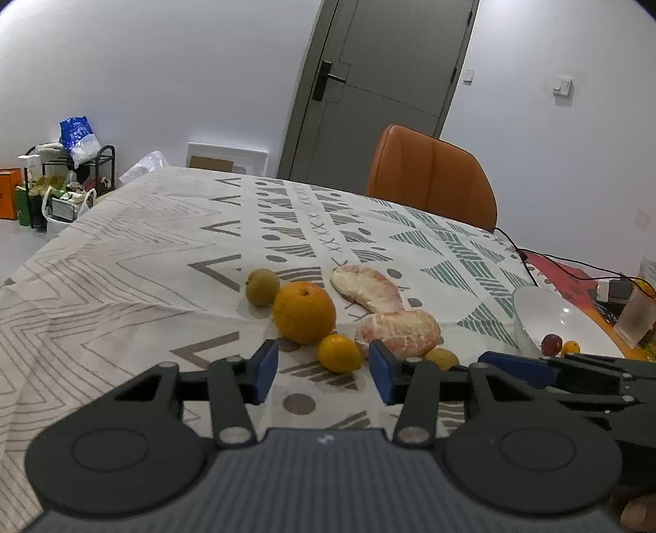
Looking through the camera, the cloth-covered desk @ (122, 254) is about 214 millimeters away.
The width across the small yellow-orange citrus @ (340, 352) works out to 30 millimeters.
The depth at the orange padded chair @ (431, 176) is 821 millimeters.
